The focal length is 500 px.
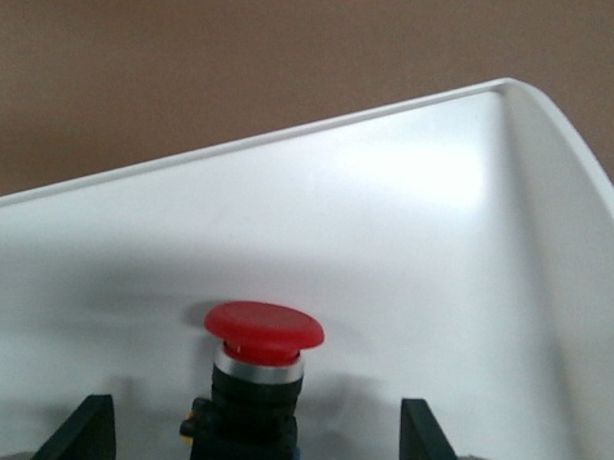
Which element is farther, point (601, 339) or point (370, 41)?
point (370, 41)

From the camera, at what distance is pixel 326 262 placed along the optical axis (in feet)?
0.586

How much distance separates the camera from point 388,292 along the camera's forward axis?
0.588ft

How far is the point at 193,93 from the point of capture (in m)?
0.323

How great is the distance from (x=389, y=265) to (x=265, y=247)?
45mm

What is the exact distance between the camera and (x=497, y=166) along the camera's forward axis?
0.594 feet

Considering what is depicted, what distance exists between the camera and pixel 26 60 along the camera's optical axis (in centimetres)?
32.1

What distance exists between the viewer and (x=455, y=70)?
32.4cm

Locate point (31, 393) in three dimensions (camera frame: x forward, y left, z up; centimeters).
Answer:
(17.9, 10.1, -6.0)

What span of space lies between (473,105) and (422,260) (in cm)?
5.7

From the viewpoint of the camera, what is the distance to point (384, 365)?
0.181m

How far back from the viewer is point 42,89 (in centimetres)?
32.2

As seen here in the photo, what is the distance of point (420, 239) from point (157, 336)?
0.100m

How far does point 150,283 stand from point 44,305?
0.039 meters

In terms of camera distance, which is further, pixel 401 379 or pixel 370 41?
pixel 370 41

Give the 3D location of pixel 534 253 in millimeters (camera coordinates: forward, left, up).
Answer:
(187, -84, -9)
